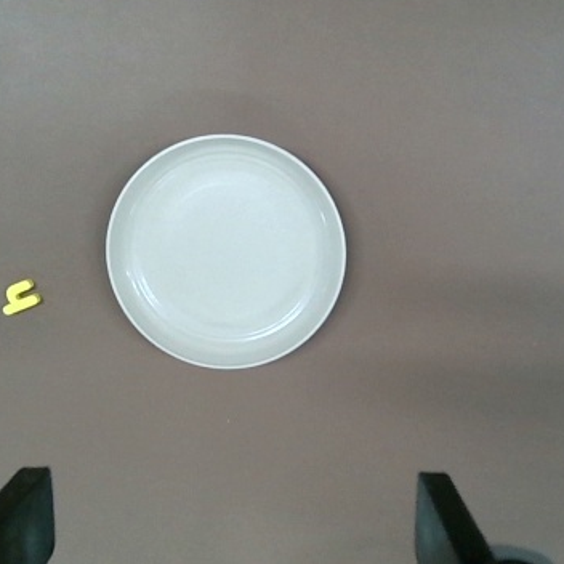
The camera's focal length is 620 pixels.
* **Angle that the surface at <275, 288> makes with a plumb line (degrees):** 88
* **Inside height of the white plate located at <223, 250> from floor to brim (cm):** 2
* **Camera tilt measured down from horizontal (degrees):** 76
